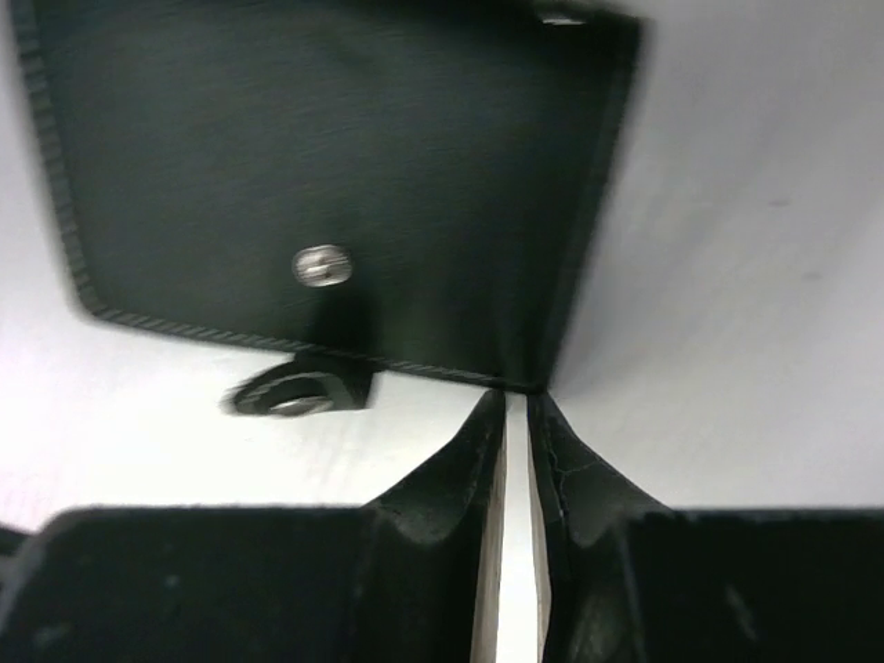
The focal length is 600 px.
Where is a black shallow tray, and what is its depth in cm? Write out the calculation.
Location: (388, 130)
Edge pixels: (41, 147), (600, 205)
Apparent size = √((600 − 41)² + (205 − 147)²) = 562 px
Physical size ≈ 10.0 cm
Distance from the camera = focal length × physical size / apparent size = 600 × 10.0 / 562 = 10.7 cm
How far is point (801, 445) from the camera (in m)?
0.162
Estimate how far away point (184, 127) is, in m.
0.102
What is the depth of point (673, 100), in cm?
12.0
